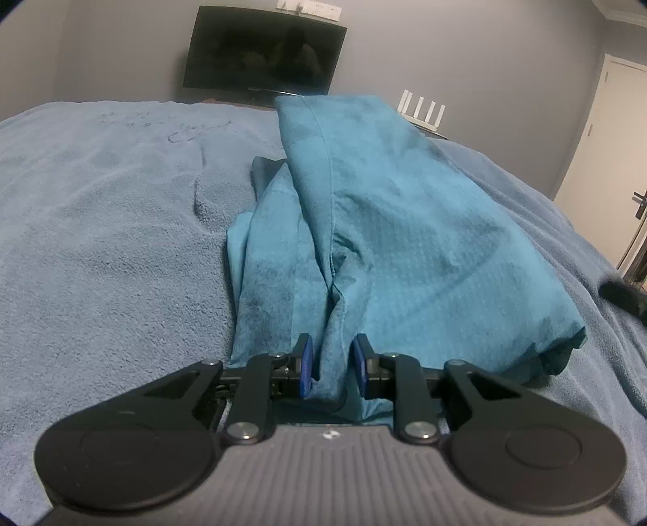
Q: depth of the TV @ (263, 61)
[A] 7.3 feet
[B] 4.1 feet
A: B
Q: What depth does the camera see point (496, 46) at?
[A] 7.8 feet
[B] 2.5 feet
[C] 4.4 feet
[D] 13.7 feet
A: C
Q: Give me the depth of point (208, 98).
[A] 2.3 feet
[B] 4.7 feet
[C] 1.1 feet
A: B
Q: Range to point (140, 63)?
[A] 0.5 feet
[B] 0.9 feet
[C] 4.0 feet
[D] 1.9 feet
A: C
Q: Which is further into the scene, point (195, 272) or point (338, 66)?
[A] point (338, 66)
[B] point (195, 272)
A: A
Q: So how far is the TV @ (263, 61) from point (208, 98)?
[A] 9.2 feet
[B] 4.8 feet
[C] 1.3 feet
[D] 2.5 feet
A: C
Q: In three-dimensional space, how far apart are point (140, 63) and point (338, 66)?
[A] 4.0 feet
[B] 1.2 feet
[C] 2.2 feet
[D] 0.7 feet
A: A
Q: Estimate the camera's range to point (269, 90).
[A] 15.2 feet
[B] 10.2 feet
[C] 4.5 feet
[D] 6.8 feet
A: C
